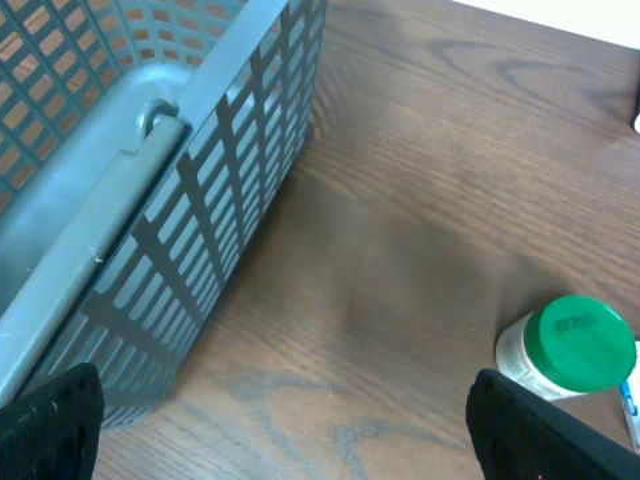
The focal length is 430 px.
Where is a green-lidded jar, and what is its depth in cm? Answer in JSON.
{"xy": [566, 351], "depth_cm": 29.7}
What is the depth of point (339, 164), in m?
0.470
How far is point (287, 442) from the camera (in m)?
0.357
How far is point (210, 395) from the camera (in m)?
0.375
